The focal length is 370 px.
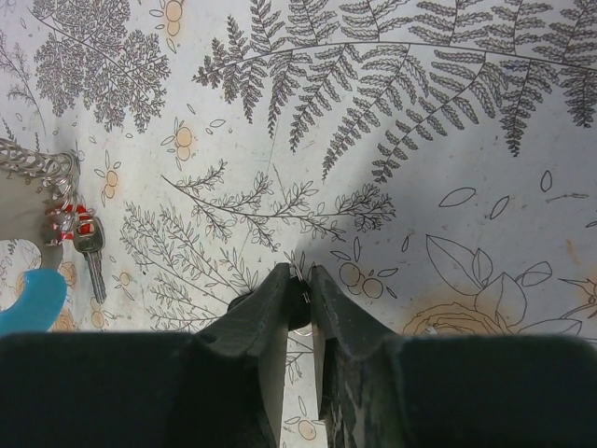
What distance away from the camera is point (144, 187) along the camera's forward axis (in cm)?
19.5

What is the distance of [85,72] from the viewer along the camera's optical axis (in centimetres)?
20.8

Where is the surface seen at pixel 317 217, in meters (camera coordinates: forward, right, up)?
(0.149, 0.006, 0.004)

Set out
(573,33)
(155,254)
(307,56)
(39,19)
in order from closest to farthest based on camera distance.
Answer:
(573,33) < (307,56) < (155,254) < (39,19)

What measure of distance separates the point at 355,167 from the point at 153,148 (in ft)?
0.363

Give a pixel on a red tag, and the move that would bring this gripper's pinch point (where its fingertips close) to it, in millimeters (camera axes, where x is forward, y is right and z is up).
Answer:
(85, 228), offset (71, -131, 19)

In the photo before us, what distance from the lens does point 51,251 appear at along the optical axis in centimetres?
22.1

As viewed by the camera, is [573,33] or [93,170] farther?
[93,170]

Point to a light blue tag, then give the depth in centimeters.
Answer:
(32, 301), 20.8 centimeters

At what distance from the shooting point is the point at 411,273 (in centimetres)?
13.4

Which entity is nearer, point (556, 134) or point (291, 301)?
point (556, 134)

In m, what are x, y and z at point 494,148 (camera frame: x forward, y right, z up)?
(0.117, 0.062, 0.026)

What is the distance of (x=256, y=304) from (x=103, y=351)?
0.217ft

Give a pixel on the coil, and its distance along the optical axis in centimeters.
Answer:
[37,161], 21.5 centimeters

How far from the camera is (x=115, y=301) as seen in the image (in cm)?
21.8

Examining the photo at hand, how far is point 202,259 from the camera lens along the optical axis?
181 mm

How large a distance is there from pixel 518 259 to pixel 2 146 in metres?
0.255

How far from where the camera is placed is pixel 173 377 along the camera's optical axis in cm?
3.2

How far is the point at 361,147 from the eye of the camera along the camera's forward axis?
0.452 ft

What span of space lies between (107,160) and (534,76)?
0.206 m
